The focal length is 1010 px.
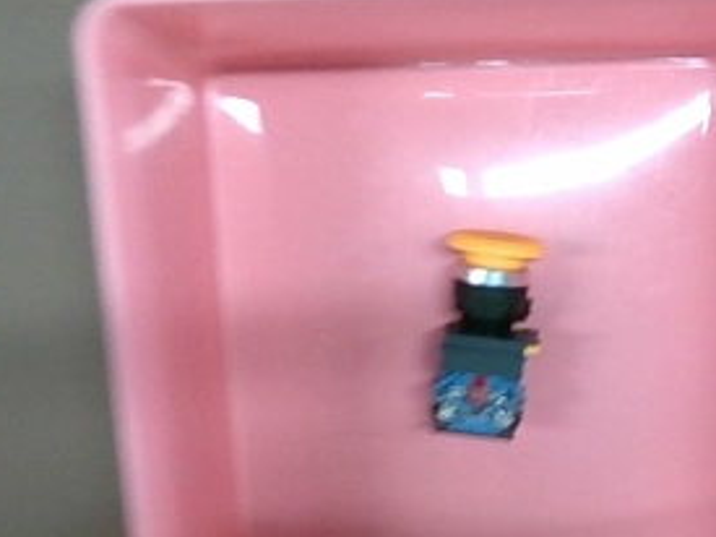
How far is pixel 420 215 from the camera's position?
0.41 metres

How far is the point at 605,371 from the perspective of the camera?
0.41m

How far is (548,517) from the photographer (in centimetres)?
41.6

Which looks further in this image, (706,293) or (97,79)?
(706,293)

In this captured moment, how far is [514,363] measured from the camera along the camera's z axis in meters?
0.38

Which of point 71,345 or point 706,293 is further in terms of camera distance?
point 71,345

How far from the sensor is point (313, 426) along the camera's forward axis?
1.400 feet

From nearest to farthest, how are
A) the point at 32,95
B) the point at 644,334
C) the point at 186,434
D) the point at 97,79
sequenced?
the point at 97,79, the point at 186,434, the point at 644,334, the point at 32,95

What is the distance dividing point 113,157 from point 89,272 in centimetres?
11.2

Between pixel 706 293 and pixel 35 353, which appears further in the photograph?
pixel 35 353

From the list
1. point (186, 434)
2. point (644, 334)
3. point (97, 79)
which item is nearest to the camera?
point (97, 79)

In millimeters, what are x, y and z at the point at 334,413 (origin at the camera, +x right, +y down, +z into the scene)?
(-9, 61, 425)

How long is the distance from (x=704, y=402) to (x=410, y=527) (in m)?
0.14

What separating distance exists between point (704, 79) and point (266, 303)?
7.76 inches

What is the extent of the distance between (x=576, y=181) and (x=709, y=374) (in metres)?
0.10

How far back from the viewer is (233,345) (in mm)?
428

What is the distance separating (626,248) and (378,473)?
13.9cm

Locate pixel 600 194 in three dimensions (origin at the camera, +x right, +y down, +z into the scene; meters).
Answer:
(0.097, -0.030, 0.402)

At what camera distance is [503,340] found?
0.38m

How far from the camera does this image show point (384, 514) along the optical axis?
426mm

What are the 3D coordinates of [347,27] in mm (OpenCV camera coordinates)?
(-2, -80, 357)

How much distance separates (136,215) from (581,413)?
0.19 metres

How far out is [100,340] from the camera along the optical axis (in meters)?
0.44
